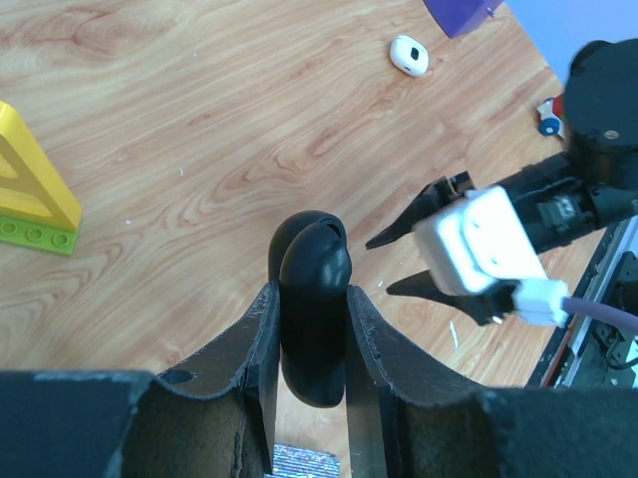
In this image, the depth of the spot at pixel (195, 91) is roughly 0.403 m.
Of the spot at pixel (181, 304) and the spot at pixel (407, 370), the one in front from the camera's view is the spot at pixel (407, 370).
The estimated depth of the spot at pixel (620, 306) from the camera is 0.619 m.
